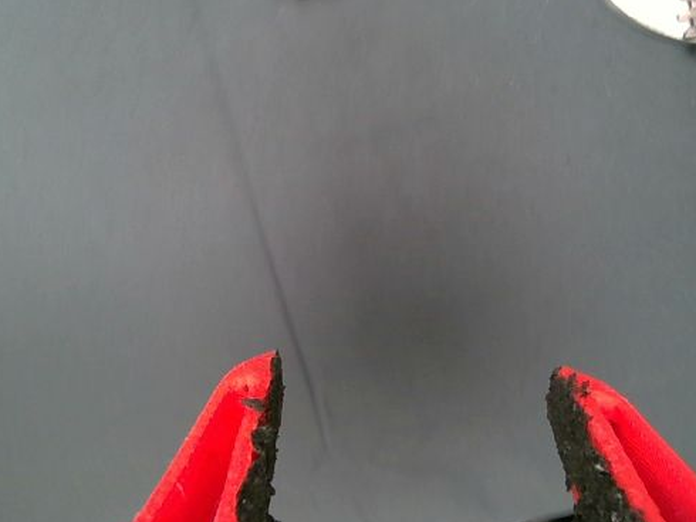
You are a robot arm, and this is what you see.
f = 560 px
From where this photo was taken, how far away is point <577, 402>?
8.3 cm from the camera.
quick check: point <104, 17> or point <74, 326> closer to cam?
It's point <104, 17>.
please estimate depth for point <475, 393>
Approximately 28.7 cm.
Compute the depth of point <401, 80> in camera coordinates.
About 24.3 cm from the camera.
